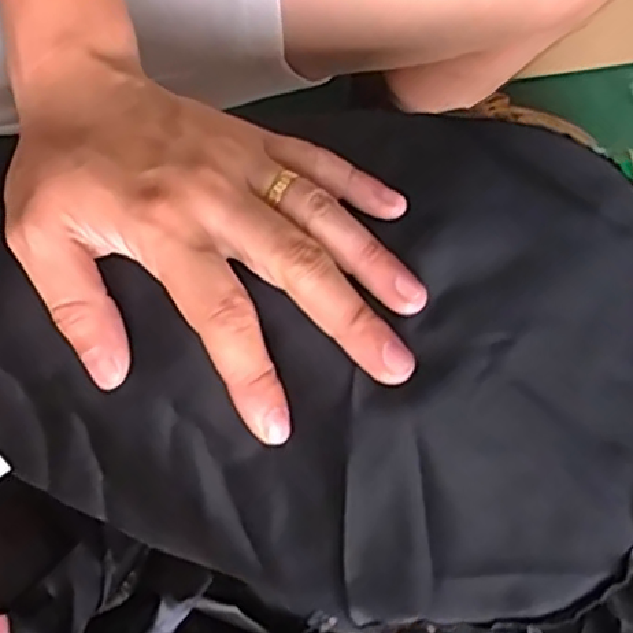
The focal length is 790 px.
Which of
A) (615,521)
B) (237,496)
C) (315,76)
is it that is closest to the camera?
(615,521)

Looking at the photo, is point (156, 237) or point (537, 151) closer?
point (156, 237)

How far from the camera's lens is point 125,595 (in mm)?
695

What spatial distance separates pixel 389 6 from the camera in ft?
1.24

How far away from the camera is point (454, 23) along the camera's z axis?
381 millimetres

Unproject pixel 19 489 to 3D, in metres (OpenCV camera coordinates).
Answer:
(-0.250, 0.142, 0.683)

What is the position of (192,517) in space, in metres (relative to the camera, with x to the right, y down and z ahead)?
(-0.049, 0.076, 0.320)

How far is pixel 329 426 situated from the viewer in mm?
293

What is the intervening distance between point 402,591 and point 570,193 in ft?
0.53

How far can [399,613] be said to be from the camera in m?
0.29

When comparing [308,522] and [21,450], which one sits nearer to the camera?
[308,522]

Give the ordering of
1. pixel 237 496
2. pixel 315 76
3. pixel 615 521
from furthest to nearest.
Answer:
pixel 315 76, pixel 237 496, pixel 615 521

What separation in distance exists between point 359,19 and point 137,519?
0.854ft

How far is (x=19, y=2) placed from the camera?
1.024 ft

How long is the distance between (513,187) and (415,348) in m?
0.08

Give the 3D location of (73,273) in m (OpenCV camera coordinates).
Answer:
(-0.091, -0.017, 0.292)

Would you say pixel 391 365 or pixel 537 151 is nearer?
pixel 391 365

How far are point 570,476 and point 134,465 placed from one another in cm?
16.2

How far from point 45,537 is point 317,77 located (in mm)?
446

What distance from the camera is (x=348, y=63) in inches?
17.25

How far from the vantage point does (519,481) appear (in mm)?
278

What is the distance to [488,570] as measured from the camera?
27.9 centimetres

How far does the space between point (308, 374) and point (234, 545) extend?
7.3 cm
